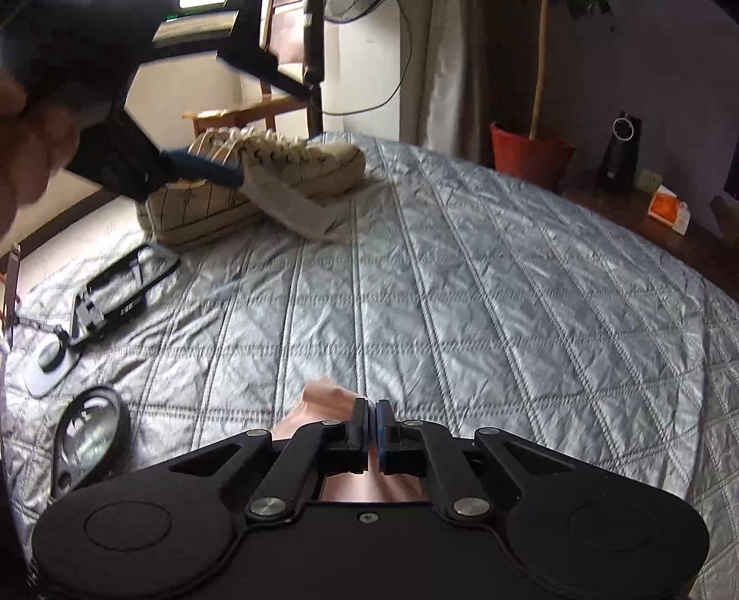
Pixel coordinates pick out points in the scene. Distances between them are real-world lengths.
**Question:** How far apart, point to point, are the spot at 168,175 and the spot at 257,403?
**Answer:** Best guess: 5.2 in.

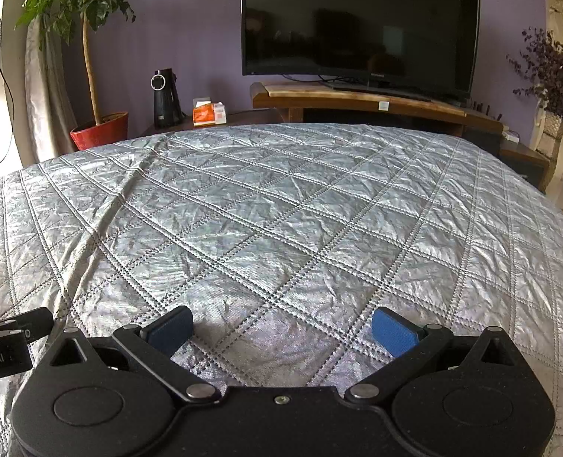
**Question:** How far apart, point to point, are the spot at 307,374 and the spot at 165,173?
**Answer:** Best guess: 12.0 in.

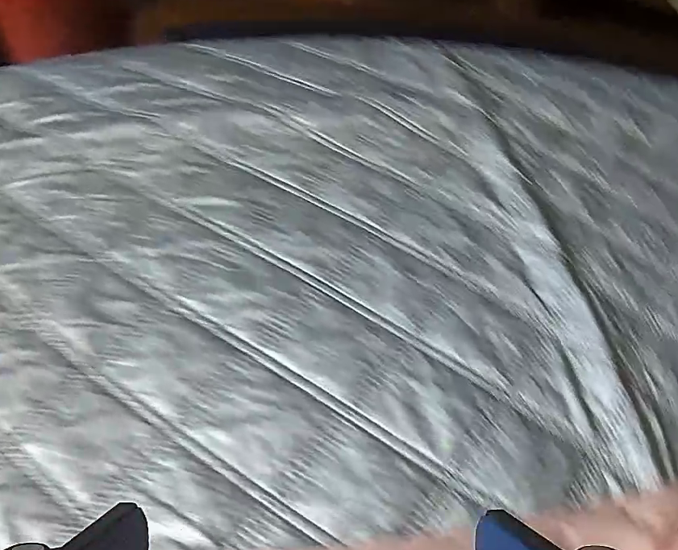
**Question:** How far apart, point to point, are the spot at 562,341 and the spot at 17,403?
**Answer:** Best guess: 9.8 in.

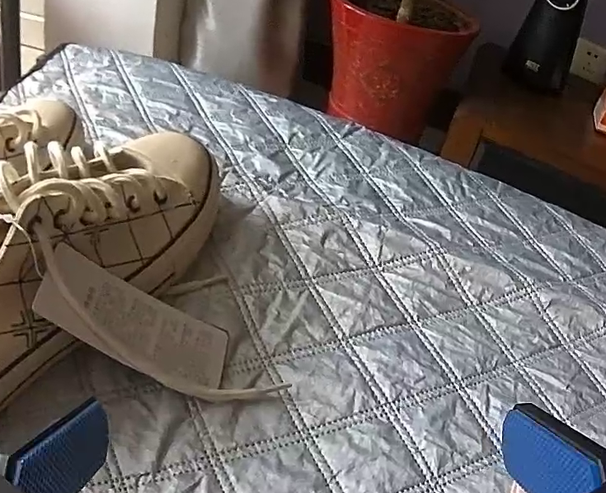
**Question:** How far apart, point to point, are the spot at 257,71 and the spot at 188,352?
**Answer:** Best guess: 26.6 in.

